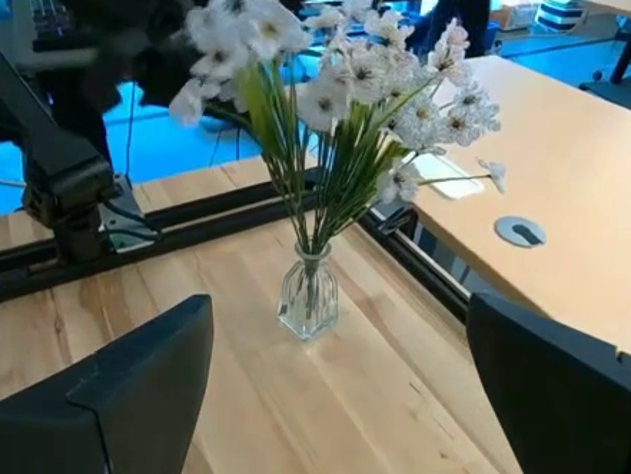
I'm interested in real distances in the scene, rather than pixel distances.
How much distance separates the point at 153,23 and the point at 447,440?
1.427ft

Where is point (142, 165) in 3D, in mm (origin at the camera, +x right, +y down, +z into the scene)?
(-875, -361, 2313)

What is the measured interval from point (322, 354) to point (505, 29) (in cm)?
468.6

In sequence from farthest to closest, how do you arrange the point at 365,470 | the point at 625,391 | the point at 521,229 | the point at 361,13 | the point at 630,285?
the point at 521,229, the point at 630,285, the point at 365,470, the point at 361,13, the point at 625,391

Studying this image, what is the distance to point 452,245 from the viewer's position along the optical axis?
2.282ft

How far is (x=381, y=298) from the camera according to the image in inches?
22.78

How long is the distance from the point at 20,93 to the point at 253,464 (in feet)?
1.461

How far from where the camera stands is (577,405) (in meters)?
0.071

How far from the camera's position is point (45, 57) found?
0.762 m

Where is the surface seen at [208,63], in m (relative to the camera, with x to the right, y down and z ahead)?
(-0.073, -0.118, 0.313)

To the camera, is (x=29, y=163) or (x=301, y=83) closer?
(x=301, y=83)

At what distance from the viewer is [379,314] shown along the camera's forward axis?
0.557 m

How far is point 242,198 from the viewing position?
2.313ft

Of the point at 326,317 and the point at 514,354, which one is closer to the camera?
the point at 514,354

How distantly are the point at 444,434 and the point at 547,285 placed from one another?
11.06 inches

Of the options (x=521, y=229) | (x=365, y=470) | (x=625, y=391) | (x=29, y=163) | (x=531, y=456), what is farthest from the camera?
(x=521, y=229)

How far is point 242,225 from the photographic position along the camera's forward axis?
2.186ft

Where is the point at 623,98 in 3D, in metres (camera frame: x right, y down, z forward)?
(2.108, -0.952, 3.202)

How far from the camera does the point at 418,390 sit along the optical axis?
0.479 m

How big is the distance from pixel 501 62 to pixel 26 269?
4.417ft

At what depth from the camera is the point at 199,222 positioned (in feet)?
2.182

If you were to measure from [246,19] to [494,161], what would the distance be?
69.8 cm

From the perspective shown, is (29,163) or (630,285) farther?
(630,285)
